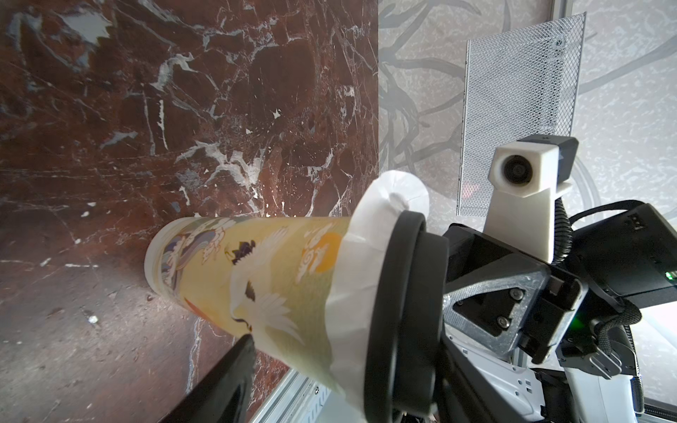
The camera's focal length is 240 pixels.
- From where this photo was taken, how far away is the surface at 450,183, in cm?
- about 64.7 cm
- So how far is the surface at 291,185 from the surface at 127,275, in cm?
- about 18.4 cm
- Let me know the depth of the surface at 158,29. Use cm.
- about 16.4 cm
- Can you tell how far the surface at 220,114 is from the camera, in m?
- about 0.210 m
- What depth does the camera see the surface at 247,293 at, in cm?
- about 10.7 cm
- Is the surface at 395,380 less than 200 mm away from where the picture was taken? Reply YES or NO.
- YES
